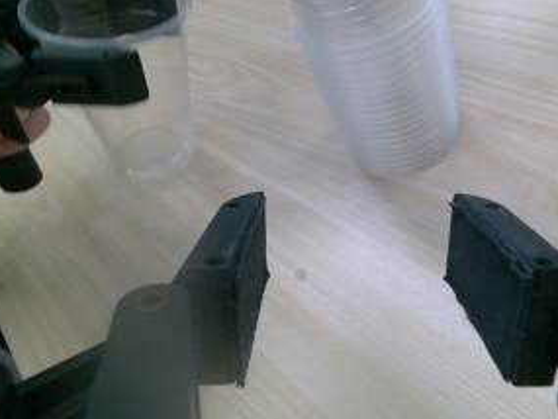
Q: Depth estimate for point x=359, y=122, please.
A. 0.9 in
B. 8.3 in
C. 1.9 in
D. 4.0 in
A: B.
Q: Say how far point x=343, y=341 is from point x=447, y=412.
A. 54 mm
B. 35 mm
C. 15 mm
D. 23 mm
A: A.
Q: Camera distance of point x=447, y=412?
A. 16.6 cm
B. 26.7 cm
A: A.
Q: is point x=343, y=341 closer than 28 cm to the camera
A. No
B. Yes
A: B.
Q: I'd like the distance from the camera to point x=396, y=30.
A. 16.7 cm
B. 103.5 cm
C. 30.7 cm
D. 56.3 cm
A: A.
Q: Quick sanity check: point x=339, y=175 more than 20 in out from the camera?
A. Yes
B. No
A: B.
